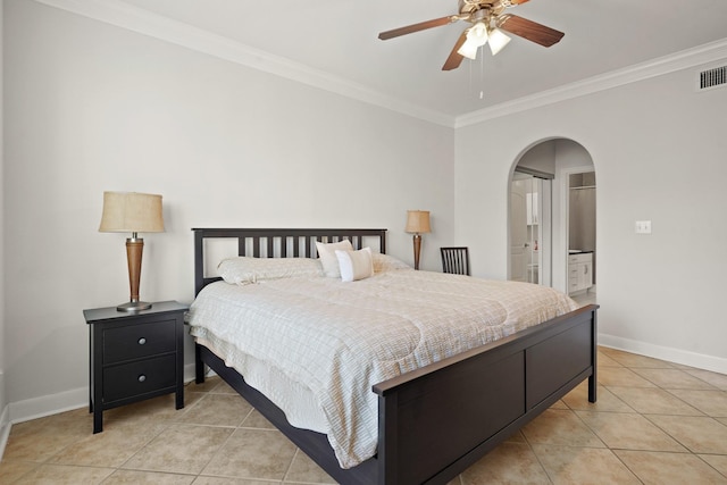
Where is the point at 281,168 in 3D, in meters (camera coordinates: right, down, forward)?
(-0.75, -0.68, 3.37)

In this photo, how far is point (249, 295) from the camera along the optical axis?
88.0 inches

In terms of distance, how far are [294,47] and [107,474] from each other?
3093mm

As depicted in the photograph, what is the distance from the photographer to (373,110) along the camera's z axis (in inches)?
162

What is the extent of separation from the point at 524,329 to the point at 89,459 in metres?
2.31

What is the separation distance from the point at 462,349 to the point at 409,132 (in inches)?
134

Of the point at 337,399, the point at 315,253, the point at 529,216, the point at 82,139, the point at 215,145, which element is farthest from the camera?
the point at 529,216

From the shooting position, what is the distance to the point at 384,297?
2.19 m

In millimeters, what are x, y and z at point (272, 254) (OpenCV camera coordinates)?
(-808, 110, 3258)

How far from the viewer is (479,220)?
4812mm

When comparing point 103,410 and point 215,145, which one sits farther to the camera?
point 215,145

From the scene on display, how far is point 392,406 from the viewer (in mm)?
1205

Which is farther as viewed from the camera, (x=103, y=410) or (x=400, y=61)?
(x=400, y=61)

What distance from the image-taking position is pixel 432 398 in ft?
4.45

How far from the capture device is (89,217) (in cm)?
245

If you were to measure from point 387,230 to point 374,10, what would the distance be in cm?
229

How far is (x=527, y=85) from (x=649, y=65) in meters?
1.01

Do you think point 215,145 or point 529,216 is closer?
point 215,145

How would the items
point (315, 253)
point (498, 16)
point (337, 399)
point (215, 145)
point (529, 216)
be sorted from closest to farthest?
1. point (337, 399)
2. point (498, 16)
3. point (215, 145)
4. point (315, 253)
5. point (529, 216)

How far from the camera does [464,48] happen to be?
7.41 ft

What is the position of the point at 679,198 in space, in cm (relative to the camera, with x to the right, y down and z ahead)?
(278, -39, 324)

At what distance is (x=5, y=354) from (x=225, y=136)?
6.63 feet

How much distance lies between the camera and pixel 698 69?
3139 millimetres
